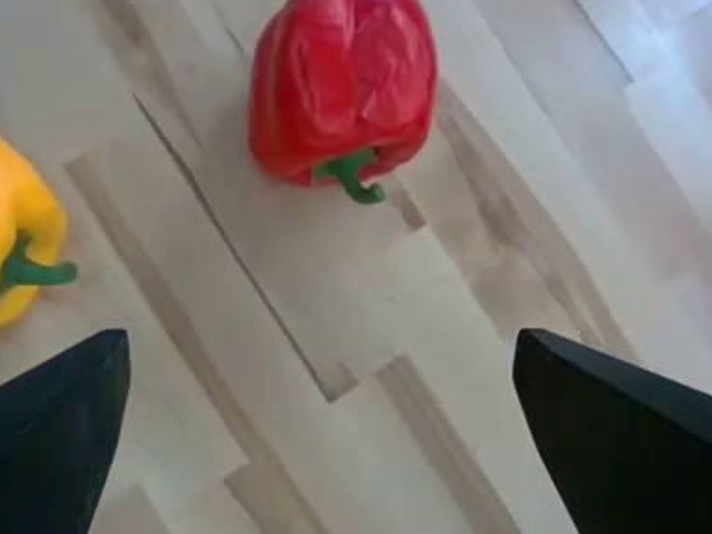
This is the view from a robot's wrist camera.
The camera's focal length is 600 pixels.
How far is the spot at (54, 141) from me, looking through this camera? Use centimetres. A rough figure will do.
About 26 cm.
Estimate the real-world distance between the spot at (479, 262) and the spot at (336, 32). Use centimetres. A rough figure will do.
About 14 cm.
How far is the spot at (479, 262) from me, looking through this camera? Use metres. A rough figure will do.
About 0.31 m.
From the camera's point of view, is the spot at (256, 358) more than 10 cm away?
Yes.
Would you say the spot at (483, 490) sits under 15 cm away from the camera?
No.
